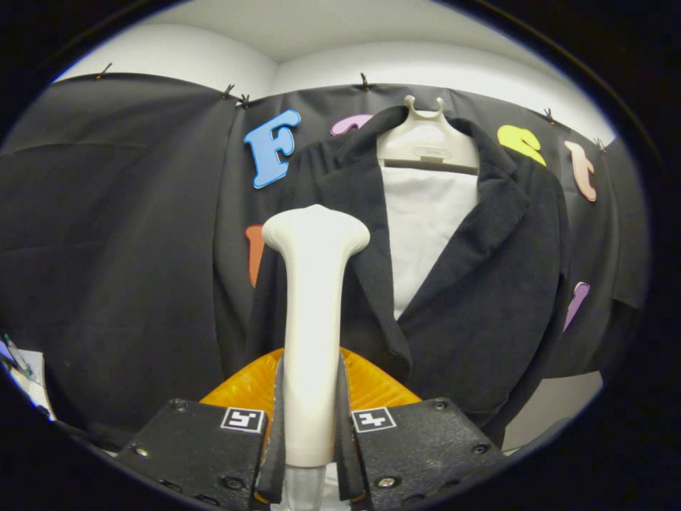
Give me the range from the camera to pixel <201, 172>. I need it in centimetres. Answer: 72.5cm.
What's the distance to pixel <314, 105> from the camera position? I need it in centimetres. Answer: 79.3cm.
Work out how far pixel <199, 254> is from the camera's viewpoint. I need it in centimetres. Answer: 74.8cm.
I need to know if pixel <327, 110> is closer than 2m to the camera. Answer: Yes.
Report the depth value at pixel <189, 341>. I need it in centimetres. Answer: 69.6cm.
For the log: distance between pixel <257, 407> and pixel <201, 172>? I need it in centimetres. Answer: 94.7cm.
